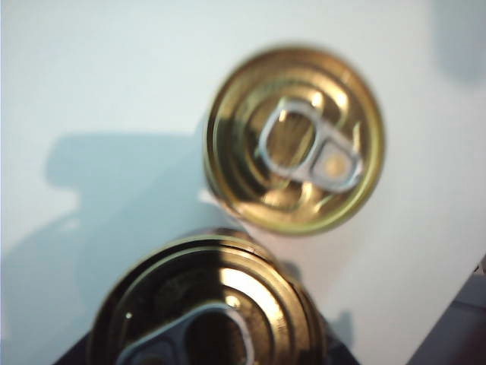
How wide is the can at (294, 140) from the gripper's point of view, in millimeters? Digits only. 54
